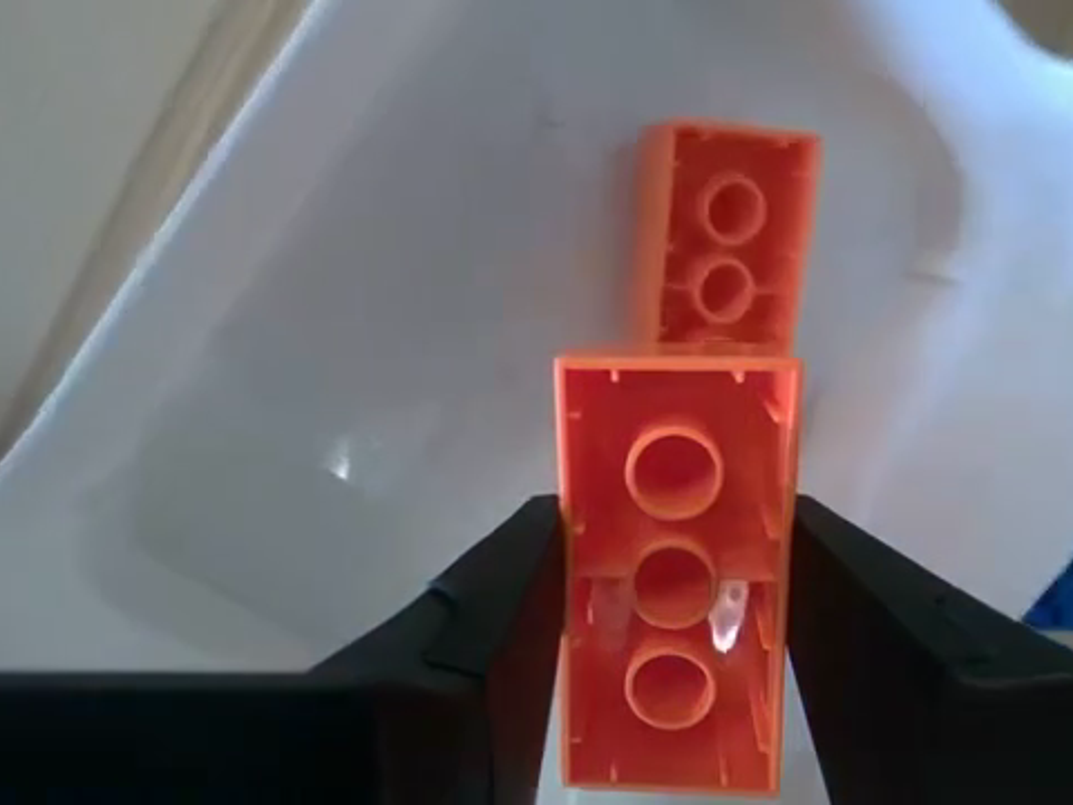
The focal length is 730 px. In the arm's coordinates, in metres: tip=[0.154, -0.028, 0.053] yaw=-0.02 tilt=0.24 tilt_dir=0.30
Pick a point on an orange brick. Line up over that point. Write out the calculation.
Orange brick: at (673, 560)
Going straight down, the gripper lands at: (673, 535)
Gap right in the picture ≈ -0.003 m
Gap up in the picture ≈ 0.002 m
Picture right, in the arm's axes = (cos(yaw), sin(yaw)) = (cos(-0.02), sin(-0.02)) = (1.000, -0.020)
Picture up, in the arm's axes = (-sin(yaw), cos(yaw)) = (0.020, 1.000)
Move = gap right × picture right + gap up × picture up = -0.003 × (1.000, -0.020) + 0.002 × (0.020, 1.000) = (-0.003, 0.002) m
Goal = tip + move = (0.154, -0.028) + (-0.003, 0.002) = (0.151, -0.026) m
Distance to move = √((-0.003)² + 0.002²) = 0.004 m
Lined up to begin with (within 0.02 m)? 0.004 < 0.02, so yes
